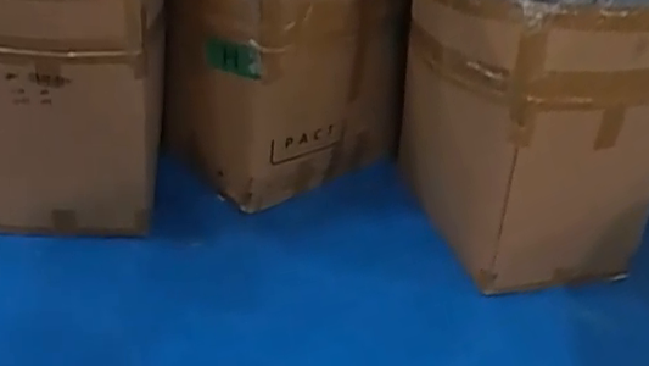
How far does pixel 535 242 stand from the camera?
1.70m

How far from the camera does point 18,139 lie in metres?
1.57

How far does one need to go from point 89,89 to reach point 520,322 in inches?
41.86

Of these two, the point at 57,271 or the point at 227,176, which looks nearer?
the point at 57,271

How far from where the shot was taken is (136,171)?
1.72 m

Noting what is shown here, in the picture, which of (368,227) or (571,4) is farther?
(368,227)

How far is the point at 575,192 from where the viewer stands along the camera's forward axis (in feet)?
5.37

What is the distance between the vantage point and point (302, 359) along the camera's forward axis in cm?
163.6

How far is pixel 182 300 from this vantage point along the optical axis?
5.685 ft

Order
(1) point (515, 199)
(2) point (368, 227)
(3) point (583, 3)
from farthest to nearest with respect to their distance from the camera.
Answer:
(2) point (368, 227) → (1) point (515, 199) → (3) point (583, 3)

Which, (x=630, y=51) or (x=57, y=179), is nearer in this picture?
(x=630, y=51)

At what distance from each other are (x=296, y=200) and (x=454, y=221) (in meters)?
0.42

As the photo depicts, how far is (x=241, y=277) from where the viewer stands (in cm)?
178.3

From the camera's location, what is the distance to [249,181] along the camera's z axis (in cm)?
191.4

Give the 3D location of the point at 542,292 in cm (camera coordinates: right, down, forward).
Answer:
(50.1, 25.1, 174.0)

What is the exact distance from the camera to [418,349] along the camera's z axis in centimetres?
159.7

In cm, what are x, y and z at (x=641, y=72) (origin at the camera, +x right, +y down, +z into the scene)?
(63.3, -22.1, 150.8)

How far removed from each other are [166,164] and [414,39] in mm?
723

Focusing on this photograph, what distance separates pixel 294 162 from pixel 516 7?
0.73 m

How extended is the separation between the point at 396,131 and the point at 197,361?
33.94 inches

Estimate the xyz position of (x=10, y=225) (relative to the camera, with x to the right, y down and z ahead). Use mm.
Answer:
(-746, 100, 1731)

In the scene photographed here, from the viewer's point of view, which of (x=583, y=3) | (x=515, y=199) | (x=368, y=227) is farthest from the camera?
(x=368, y=227)

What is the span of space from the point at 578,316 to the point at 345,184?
0.67 m
